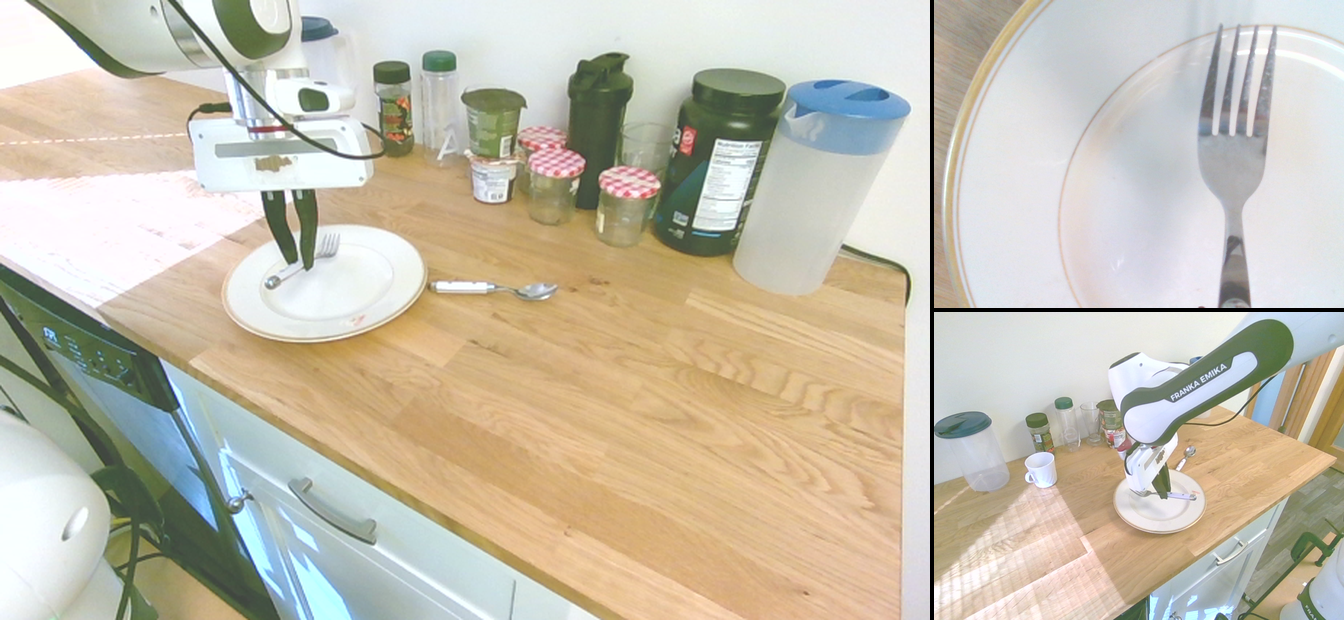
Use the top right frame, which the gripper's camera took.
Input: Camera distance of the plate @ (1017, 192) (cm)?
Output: 16
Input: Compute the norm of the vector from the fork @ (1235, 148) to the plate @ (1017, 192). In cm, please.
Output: 9
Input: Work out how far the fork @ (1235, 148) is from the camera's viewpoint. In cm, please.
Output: 14
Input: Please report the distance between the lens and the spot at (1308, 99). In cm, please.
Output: 17
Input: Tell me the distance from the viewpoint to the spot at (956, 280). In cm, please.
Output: 16
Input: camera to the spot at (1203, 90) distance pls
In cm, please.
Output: 16
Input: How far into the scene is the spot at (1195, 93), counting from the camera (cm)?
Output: 16
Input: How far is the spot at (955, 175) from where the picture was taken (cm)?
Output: 15
